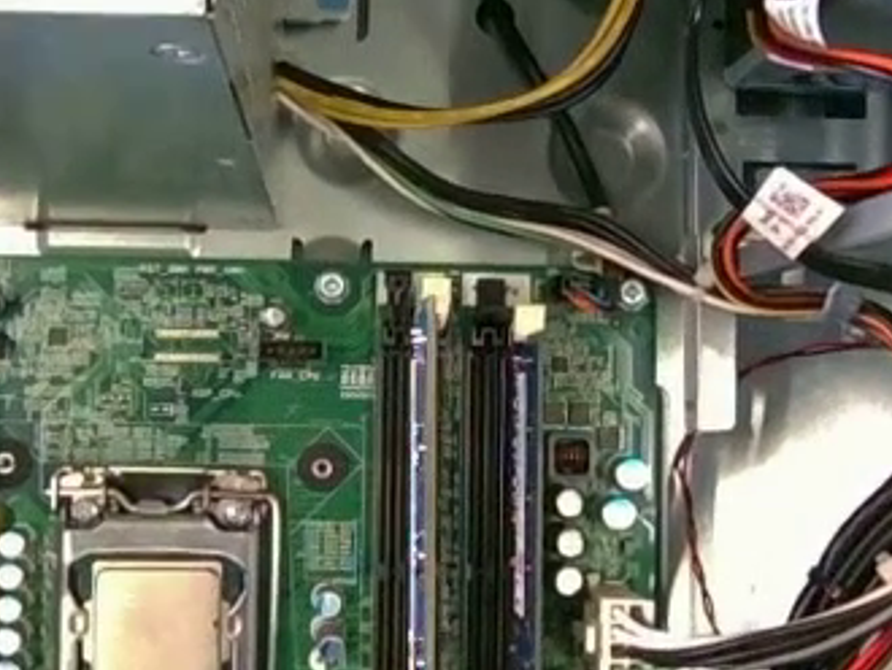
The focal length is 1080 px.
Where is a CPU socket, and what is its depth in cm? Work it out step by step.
Pixel: (166, 549)
Endpoints: (63, 622), (274, 622)
Size in pixels = 274 - 63 = 211 px
Actual size: about 4.9 cm
Distance = focal length * actual size / size in pixels = 1080 * 4.9 / 211 = 25.1 cm
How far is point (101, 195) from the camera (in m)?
0.225
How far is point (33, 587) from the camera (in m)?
0.252
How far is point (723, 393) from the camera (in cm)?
26.4
